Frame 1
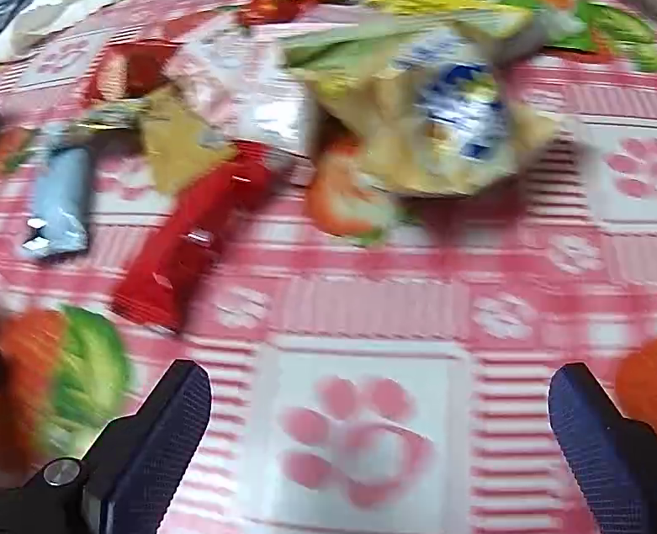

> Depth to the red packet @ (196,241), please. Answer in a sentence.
The red packet @ (196,241) has a depth from the camera of 199mm.
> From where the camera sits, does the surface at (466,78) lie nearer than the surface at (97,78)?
yes
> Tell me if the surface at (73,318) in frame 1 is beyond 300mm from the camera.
no
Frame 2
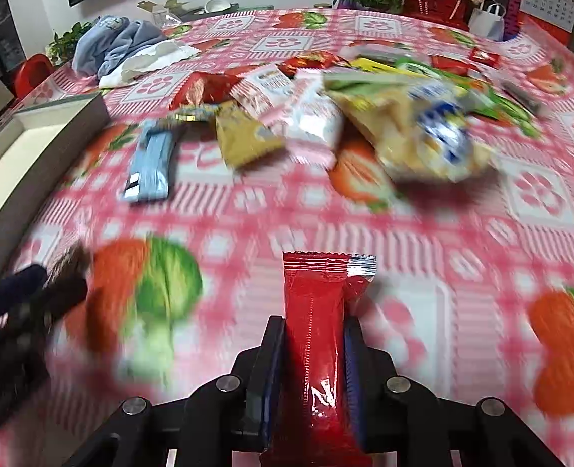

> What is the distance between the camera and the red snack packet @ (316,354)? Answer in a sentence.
The depth of the red snack packet @ (316,354) is 99mm.
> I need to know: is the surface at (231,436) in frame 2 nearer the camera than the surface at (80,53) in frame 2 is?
yes
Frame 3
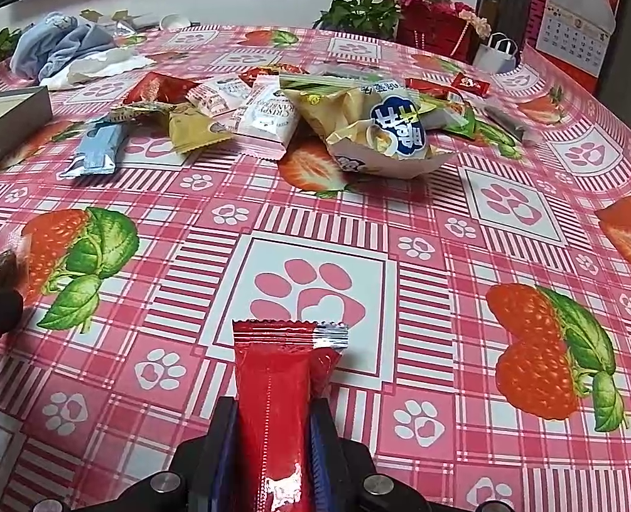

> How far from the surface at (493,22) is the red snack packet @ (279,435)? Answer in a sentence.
The red snack packet @ (279,435) and the surface at (493,22) sit about 1749mm from each other.
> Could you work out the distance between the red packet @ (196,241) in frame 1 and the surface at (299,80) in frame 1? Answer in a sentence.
The red packet @ (196,241) in frame 1 and the surface at (299,80) in frame 1 sit about 81mm from each other.
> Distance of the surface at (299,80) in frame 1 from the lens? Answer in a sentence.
Seen from the camera, the surface at (299,80) in frame 1 lies at a depth of 212mm.
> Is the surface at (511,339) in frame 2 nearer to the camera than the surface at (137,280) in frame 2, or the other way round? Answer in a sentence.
Out of the surface at (137,280) in frame 2 and the surface at (511,339) in frame 2, closest to the camera is the surface at (511,339) in frame 2.
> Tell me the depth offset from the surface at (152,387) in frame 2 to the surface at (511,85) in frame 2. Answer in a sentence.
The surface at (511,85) in frame 2 sits deeper in the scene than the surface at (152,387) in frame 2, by 137mm.
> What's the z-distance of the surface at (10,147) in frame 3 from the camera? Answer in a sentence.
Relative to the camera, the surface at (10,147) in frame 3 sits at a depth of 245mm.
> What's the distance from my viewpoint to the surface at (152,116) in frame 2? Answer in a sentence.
Seen from the camera, the surface at (152,116) in frame 2 lies at a depth of 269mm.
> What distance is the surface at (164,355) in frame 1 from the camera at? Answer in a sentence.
From the lens, the surface at (164,355) in frame 1 is about 188mm away.
